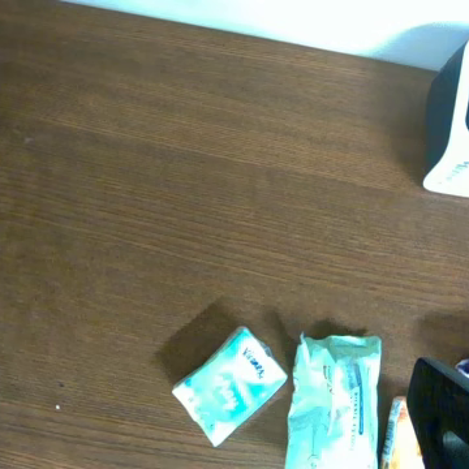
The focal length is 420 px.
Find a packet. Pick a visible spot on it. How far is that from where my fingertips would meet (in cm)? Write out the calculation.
Where the fingertips would meet: at (198, 385), depth ≈ 9.5 cm
Packet: at (226, 390), depth ≈ 31.6 cm
Ahead = object depth - fingertip depth = 31.6 - 9.5 = 22.1 cm
Right of the fingertips ≈ 1.9 cm
Down from the fingertips ≈ 8.2 cm
Total distance = sqrt(ahead^2 + right^2 + down^2) = sqrt(22.1^2 + 1.9^2 + 8.2^2) = 23.6 cm
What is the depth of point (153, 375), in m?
0.346
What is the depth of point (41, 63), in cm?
43.0
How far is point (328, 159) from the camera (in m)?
0.410
